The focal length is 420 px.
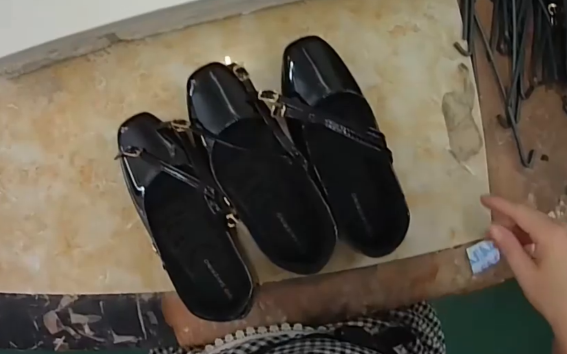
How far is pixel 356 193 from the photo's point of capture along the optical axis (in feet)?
1.392

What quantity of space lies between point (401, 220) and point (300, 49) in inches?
7.65

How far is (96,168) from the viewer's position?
426 mm

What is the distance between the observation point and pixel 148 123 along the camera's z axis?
40.5 centimetres

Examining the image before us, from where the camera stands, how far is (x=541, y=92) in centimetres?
46.0

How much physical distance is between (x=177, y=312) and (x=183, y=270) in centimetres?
6.7

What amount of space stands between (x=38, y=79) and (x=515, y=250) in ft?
1.724

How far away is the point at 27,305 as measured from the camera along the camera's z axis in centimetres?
44.4

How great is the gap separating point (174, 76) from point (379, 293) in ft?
1.079

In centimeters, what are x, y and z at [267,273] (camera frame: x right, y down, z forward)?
(-1.6, 10.4, 44.5)

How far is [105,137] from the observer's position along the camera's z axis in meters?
0.425

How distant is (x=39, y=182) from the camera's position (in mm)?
423

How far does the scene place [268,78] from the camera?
431 millimetres

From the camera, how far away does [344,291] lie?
1.492ft

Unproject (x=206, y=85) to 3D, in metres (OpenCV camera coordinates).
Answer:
(-0.082, -0.098, 0.439)

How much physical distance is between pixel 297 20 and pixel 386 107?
0.434 ft

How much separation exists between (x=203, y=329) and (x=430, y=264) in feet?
0.871

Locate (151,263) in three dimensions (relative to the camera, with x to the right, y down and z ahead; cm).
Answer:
(-14.0, 9.7, 43.8)
